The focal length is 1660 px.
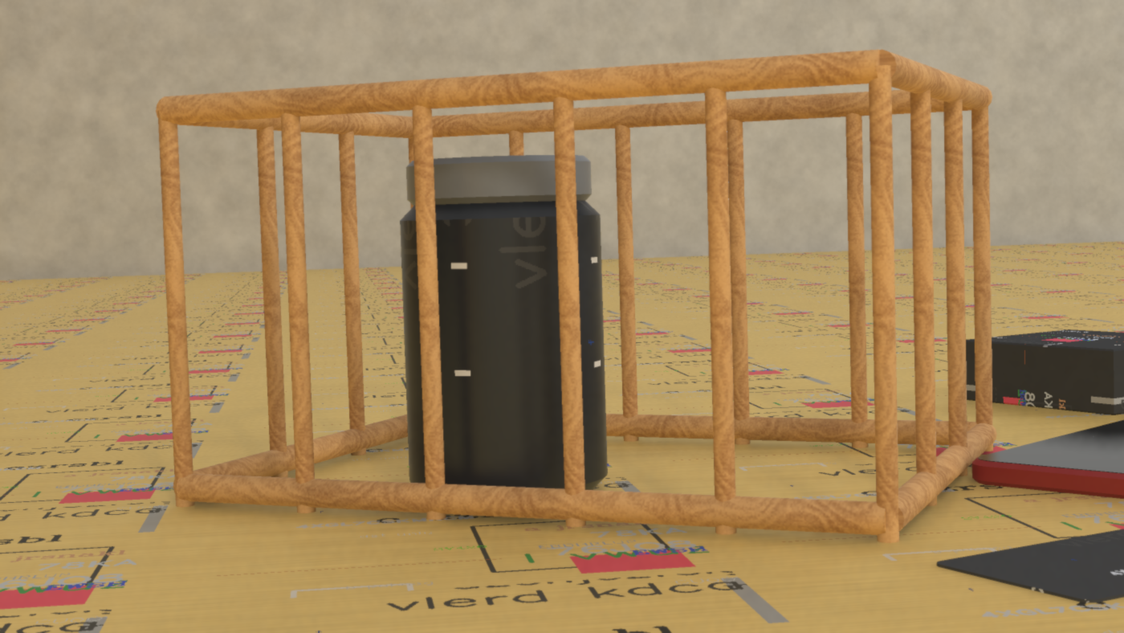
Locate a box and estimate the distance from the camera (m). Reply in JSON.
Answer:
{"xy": [1056, 370], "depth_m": 0.747}

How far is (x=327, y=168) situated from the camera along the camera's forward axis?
304.4 cm

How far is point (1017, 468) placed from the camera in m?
0.549

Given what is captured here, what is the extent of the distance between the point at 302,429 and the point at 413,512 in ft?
0.155

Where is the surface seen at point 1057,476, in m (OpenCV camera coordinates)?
(0.161, 0.052, 0.539)

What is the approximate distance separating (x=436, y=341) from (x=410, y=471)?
60mm

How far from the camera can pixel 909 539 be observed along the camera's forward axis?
0.474 m

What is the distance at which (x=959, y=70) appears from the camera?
10.506 ft

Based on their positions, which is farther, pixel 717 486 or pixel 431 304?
pixel 431 304

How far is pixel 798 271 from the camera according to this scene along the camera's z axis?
2330 mm

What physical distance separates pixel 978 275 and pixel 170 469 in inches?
12.62

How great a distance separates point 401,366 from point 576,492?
561 mm

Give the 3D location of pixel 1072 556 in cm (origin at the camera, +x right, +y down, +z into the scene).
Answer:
(13.6, 6.4, 44.1)

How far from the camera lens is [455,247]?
0.535 metres

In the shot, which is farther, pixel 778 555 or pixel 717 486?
pixel 717 486

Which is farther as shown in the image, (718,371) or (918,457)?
(918,457)

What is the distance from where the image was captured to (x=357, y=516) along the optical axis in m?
0.535

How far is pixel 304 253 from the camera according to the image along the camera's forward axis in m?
0.541
